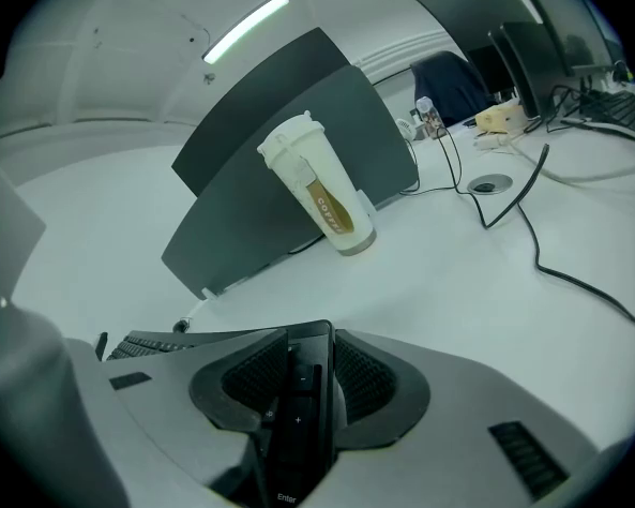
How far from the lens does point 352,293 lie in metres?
0.175

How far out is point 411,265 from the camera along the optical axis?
0.152 meters

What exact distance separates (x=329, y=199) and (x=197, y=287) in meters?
0.610

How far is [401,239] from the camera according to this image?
19.5 cm

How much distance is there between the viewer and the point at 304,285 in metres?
0.248

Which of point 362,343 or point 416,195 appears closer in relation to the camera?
point 362,343

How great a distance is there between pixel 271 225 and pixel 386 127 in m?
0.292

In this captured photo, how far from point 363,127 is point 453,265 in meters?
0.245

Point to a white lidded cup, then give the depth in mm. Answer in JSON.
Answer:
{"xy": [323, 190], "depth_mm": 163}

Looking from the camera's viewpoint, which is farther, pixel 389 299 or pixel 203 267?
pixel 203 267

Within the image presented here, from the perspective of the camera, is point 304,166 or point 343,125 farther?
point 343,125

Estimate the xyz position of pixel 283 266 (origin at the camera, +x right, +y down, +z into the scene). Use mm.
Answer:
(-80, 29, 373)

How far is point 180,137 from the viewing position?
1808mm

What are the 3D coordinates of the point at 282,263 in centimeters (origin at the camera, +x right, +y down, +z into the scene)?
(-8.7, 2.3, 39.5)

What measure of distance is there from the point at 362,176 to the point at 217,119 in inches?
17.18

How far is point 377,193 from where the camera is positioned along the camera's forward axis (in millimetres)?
279

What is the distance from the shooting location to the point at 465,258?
0.114 m

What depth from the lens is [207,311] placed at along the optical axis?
0.469 meters
